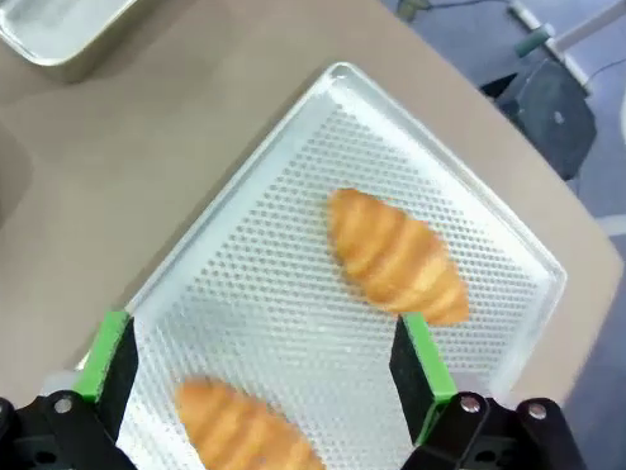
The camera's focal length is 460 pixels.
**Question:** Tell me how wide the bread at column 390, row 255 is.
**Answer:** approximately 3 inches

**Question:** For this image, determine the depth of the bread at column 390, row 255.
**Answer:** approximately 12 inches

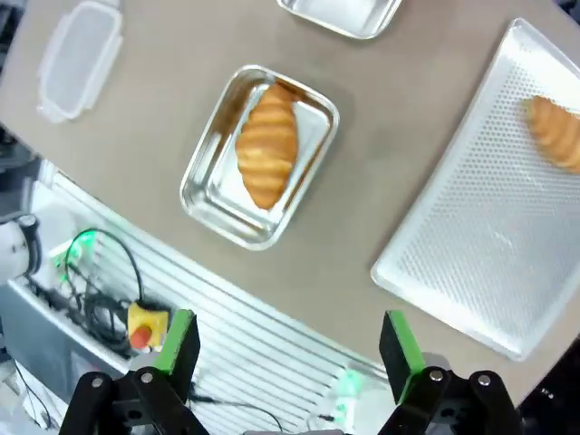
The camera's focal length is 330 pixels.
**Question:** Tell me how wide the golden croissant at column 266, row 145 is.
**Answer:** approximately 3 inches

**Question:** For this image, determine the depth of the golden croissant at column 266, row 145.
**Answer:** approximately 14 inches

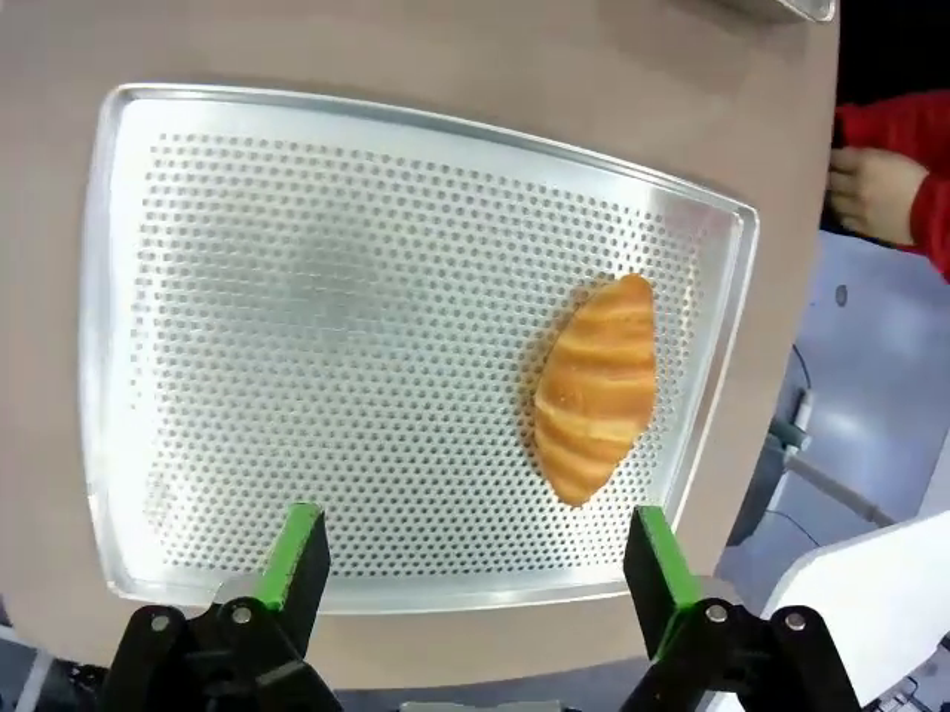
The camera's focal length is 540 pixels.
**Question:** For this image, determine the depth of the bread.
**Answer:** approximately 11 inches

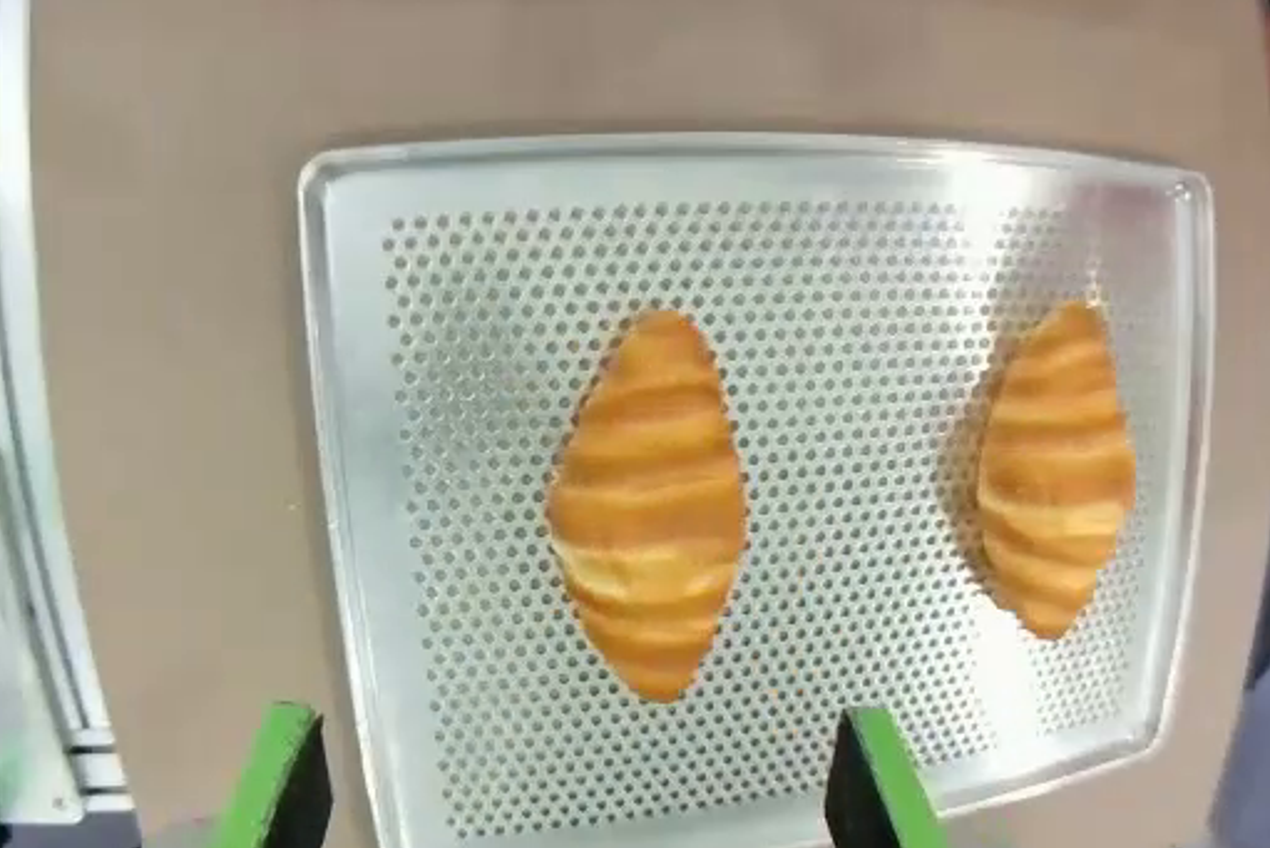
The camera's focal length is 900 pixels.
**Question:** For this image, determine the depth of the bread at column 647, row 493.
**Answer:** approximately 12 inches

